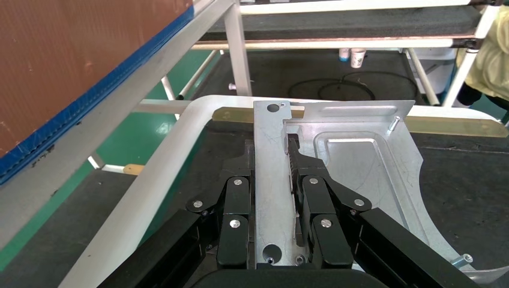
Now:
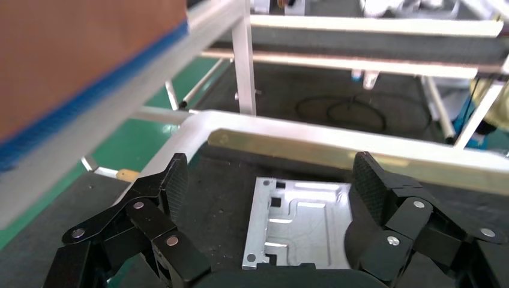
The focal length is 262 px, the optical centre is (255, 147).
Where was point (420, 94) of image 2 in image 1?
[406, 69]
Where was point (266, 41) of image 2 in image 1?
[255, 29]
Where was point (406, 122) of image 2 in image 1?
[393, 96]
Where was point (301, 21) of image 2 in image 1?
[285, 7]
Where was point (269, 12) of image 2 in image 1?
[255, 2]
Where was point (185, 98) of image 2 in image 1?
[181, 92]
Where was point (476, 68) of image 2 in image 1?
[451, 38]
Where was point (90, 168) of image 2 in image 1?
[98, 166]
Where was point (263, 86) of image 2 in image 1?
[255, 75]
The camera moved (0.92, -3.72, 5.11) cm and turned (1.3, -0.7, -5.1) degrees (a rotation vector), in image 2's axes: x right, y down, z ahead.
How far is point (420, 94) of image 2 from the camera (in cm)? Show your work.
Same point in image 1: (406, 69)
Lens distortion: small
Corrected for the turn = (406, 69) rotated by (-1.3, 0.7, 5.1) degrees = (415, 89)
Parallax in x = 415 - 420 = -5 px, too small to triangulate
Estimated depth: about 124.9 cm
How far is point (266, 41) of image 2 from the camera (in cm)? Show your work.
Same point in image 1: (255, 29)
Lens distortion: small
Corrected for the turn = (255, 29) rotated by (-1.3, 0.7, 5.1) degrees = (268, 37)
Parallax in y = 37 - 41 = -4 px, too small to triangulate
Estimated depth: about 82.9 cm
